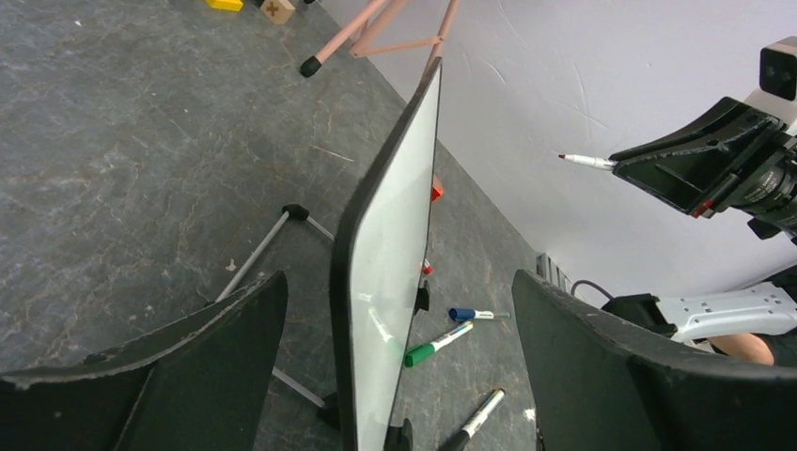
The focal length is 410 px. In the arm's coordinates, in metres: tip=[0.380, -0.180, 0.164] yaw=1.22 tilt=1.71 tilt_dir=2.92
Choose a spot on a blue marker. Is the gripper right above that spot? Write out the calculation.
Blue marker: pixel (461, 315)
Going straight down, the gripper lands at: (376, 296)
Gap right in the image ≈ 0.224 m
Gap up in the image ≈ 0.193 m (measured parallel to the ground, though from here the point appears below the landing spot)
Image right, in the arm's axes = (cos(yaw), sin(yaw)) = (cos(1.22), sin(1.22)) = (0.344, 0.939)
Image up, in the arm's axes = (-sin(yaw), cos(yaw)) = (-0.939, 0.344)
Move = gap right * image right + gap up * image up = 0.224 * (0.344, 0.939) + 0.193 * (-0.939, 0.344) = (-0.104, 0.277) m
Goal = tip + move = (0.380, -0.180) + (-0.104, 0.277) = (0.276, 0.097) m
Length of the move = sqrt((-0.104)^2 + 0.277^2) = 0.296 m
Lined up (within 0.02 m)? 0.296 >= 0.02, so no
